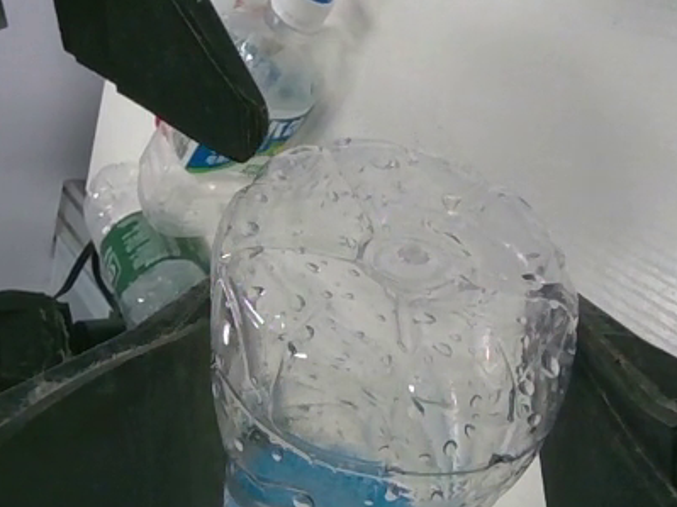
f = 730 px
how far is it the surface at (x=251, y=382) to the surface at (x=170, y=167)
around 0.376 metres
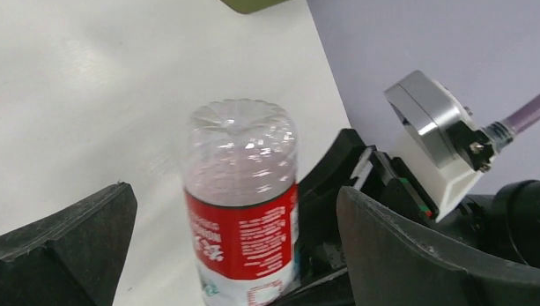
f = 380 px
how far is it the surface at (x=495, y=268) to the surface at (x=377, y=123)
around 0.778 metres
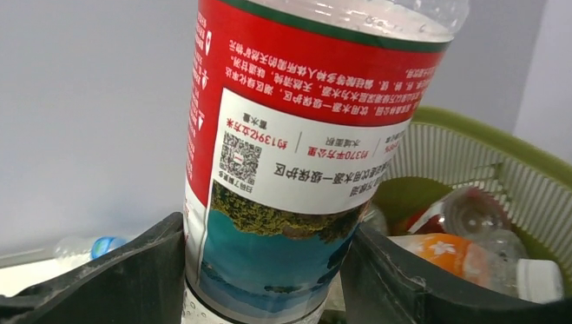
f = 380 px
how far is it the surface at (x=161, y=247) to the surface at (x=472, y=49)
around 0.494 metres
